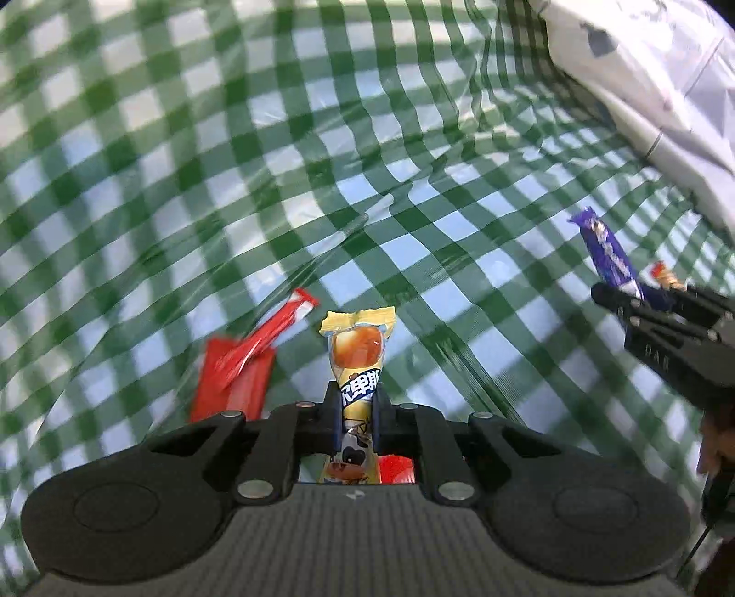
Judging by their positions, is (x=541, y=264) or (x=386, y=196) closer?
(x=541, y=264)

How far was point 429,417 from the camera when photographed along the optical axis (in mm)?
93

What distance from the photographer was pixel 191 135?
0.240m

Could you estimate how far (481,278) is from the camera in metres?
0.272

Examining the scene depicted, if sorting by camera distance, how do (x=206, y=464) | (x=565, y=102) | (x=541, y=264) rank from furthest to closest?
1. (x=565, y=102)
2. (x=541, y=264)
3. (x=206, y=464)

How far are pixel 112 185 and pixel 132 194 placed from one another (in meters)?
0.021

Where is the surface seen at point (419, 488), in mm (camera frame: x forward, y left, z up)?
(61, -12, -36)

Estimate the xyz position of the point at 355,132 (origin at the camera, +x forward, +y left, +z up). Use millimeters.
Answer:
(319, 2, 179)

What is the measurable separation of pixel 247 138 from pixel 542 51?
0.545 meters

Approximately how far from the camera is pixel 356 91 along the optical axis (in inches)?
12.02

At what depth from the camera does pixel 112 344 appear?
0.791ft

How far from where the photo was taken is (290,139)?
0.294m

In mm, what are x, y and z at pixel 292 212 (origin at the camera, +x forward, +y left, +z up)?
(303, 60, 87)

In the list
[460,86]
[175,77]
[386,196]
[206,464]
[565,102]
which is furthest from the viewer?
[565,102]

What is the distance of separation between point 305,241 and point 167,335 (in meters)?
0.144

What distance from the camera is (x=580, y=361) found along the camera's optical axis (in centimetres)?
23.1

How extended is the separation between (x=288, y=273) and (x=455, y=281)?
0.450ft

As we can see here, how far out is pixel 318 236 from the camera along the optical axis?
297mm

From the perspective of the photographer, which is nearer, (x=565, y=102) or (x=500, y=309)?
(x=500, y=309)

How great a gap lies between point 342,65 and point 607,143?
429 millimetres

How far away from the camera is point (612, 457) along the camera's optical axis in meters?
0.187

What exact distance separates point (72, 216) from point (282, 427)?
281 millimetres

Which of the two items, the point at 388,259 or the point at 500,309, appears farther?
the point at 388,259
